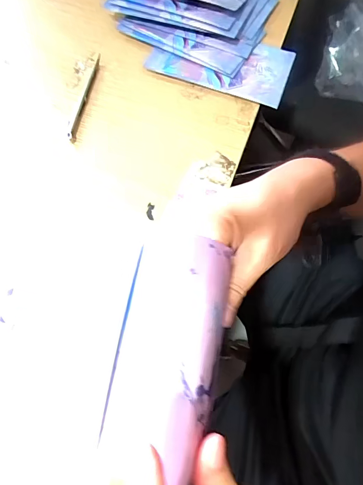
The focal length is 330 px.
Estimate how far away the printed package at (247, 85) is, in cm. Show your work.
Endpoints: (154, 48), (284, 88)
True span: about 20.0 cm
Span in pixels = sqrt((284 - 154)^2 + (88 - 48)^2) = 136 px
Depth = focal length * true span / span in pixels = 330 * 20.0 / 136 = 48.5 cm
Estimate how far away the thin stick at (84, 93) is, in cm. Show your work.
Endpoints: (98, 53), (70, 142)
True span: about 12.7 cm
Span in pixels = sqrt((98 - 70)^2 + (142 - 53)^2) = 93 px
Depth = focal length * true span / span in pixels = 330 * 12.7 / 93 = 45.1 cm
